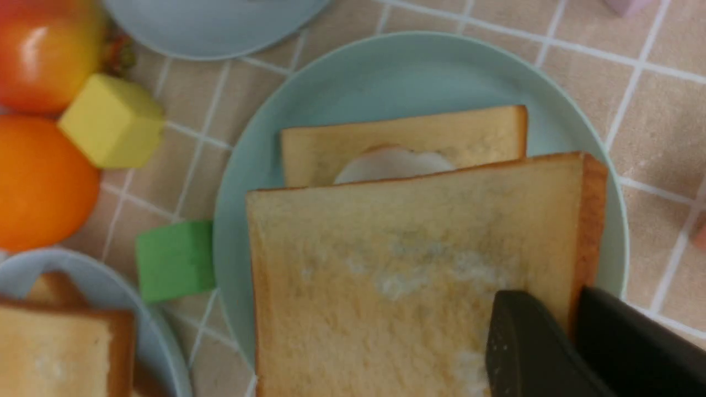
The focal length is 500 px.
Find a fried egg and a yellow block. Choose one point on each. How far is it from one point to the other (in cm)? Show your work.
Fried egg: pixel (391, 162), depth ≈ 20.4 cm
Yellow block: pixel (113, 121), depth ≈ 27.2 cm
Offset in the image plane ≈ 14.9 cm
Depth offset = 27.2 - 20.4 = 6.8 cm
Total distance = sqrt(offset in the image plane^2 + depth offset^2) = sqrt(14.9^2 + 6.8^2) = 16.4 cm
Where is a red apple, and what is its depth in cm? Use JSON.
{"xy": [43, 49], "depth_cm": 25.6}
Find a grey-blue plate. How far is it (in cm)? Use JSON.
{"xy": [16, 270], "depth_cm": 30.5}
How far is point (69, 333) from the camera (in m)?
0.268
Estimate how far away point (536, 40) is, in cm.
23.8
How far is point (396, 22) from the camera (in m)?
0.264
